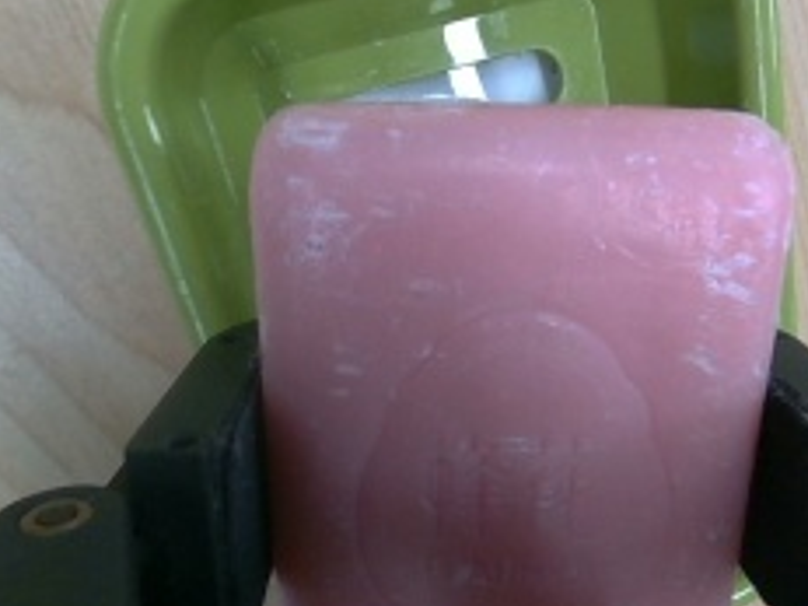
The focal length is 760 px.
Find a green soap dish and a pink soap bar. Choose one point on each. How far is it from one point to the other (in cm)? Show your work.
Green soap dish: pixel (267, 19), depth ≈ 11.5 cm
Pink soap bar: pixel (519, 257), depth ≈ 7.2 cm
Gap in the image plane ≈ 5.4 cm
Depth gap = 11.5 - 7.2 = 4.3 cm
Total distance = sqrt(gap in the image plane^2 + depth gap^2) = sqrt(5.4^2 + 4.3^2) = 6.9 cm
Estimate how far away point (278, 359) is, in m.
0.079
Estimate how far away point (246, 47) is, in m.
0.116
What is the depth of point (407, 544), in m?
0.081
